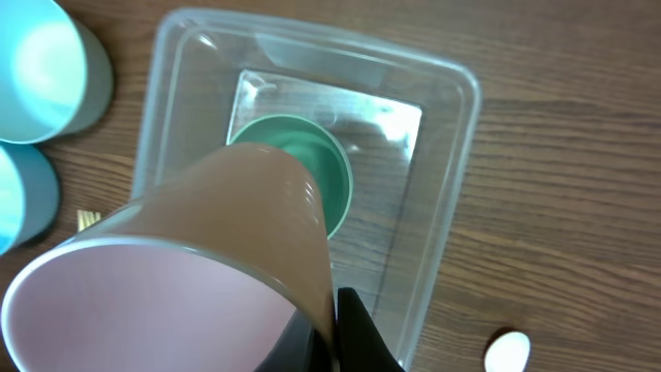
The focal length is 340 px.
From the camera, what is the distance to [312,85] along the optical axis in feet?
0.92

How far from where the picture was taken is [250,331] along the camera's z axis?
0.12 metres

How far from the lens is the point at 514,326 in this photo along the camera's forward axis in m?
0.29

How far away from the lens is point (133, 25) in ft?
0.95

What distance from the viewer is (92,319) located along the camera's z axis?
3.75 inches

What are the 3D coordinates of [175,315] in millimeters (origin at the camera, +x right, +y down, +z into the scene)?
(-54, 46, 118)

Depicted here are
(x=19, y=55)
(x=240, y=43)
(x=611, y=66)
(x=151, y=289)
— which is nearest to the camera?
(x=151, y=289)

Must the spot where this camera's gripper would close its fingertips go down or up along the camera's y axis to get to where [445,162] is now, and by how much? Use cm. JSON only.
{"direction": "up", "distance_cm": 4.8}

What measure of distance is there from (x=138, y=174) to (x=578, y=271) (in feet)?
1.11

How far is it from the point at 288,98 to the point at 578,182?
0.808 feet

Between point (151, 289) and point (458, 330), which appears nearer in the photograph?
point (151, 289)

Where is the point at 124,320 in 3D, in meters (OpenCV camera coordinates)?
(-0.064, 0.043, 0.104)

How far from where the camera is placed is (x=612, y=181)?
0.868 feet

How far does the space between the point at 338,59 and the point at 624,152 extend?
239 millimetres

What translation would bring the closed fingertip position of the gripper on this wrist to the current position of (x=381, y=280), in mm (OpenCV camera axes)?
(48, 49, 199)

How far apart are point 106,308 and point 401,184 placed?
0.23 meters

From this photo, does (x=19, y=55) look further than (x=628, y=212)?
Yes

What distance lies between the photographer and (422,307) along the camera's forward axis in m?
0.20

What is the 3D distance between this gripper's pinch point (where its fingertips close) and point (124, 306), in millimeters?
65

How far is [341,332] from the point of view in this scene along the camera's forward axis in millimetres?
68

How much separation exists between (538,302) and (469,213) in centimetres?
9.7

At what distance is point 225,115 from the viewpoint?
0.921 feet

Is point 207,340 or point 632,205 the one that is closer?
point 207,340

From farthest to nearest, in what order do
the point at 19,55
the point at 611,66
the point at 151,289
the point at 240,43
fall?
the point at 19,55 > the point at 611,66 > the point at 240,43 > the point at 151,289

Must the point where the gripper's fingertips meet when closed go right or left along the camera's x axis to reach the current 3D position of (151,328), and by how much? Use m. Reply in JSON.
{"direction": "left", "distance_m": 0.058}

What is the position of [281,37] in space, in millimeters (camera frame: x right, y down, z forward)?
(-25, -80, 182)

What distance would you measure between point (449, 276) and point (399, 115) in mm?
144
